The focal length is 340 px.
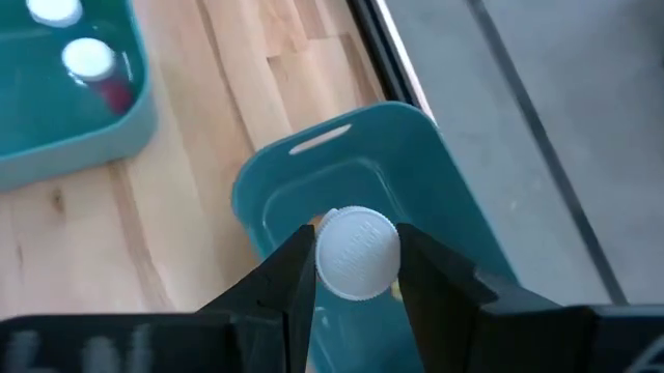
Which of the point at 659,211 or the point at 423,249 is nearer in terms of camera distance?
the point at 423,249

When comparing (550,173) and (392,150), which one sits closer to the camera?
(392,150)

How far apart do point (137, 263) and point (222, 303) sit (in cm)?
21.7

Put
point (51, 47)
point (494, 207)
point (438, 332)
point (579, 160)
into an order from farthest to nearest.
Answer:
point (579, 160) → point (494, 207) → point (51, 47) → point (438, 332)

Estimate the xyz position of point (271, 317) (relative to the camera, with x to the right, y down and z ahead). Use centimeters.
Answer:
(-1.0, 2.2, 5.5)

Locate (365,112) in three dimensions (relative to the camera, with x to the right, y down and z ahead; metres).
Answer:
(0.023, -0.047, 0.222)

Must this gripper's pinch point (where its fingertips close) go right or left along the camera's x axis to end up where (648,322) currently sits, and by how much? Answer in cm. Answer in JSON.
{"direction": "right", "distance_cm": 2.3}

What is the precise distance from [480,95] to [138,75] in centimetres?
129.8

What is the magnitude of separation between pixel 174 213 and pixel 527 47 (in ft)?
5.307

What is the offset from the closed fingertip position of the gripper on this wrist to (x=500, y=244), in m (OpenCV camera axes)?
(0.101, 0.021, 0.111)

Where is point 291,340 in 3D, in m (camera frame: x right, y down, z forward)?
(-0.008, 0.031, 0.066)

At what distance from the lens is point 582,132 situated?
1.366 metres

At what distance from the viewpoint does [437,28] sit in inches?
52.38

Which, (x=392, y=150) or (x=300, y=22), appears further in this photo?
(x=300, y=22)

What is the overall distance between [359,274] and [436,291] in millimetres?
22

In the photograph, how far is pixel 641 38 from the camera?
157.6 centimetres

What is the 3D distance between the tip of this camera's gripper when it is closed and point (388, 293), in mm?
180

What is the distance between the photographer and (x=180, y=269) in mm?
245

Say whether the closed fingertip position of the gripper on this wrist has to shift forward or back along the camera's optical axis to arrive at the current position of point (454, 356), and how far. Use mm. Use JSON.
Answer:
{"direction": "back", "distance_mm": 37}

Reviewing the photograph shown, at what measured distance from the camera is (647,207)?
135.2cm

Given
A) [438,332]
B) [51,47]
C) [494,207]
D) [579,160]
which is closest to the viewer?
[438,332]

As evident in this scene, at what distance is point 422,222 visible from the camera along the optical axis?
276 mm

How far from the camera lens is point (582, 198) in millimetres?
1290

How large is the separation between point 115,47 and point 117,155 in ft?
0.359

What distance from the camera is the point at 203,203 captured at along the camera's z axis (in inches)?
10.19

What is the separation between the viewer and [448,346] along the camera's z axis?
75 millimetres

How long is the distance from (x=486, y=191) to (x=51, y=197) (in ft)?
4.023
